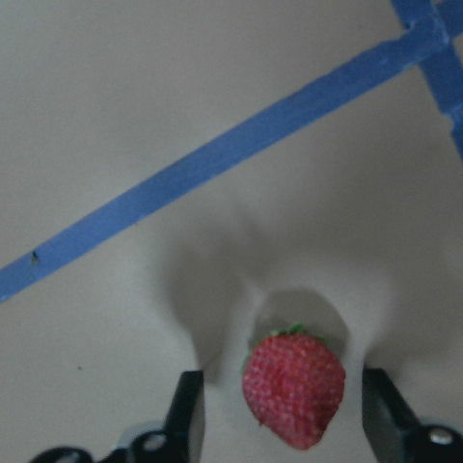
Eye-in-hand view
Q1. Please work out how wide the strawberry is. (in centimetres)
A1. Somewhere near 3.1 centimetres.

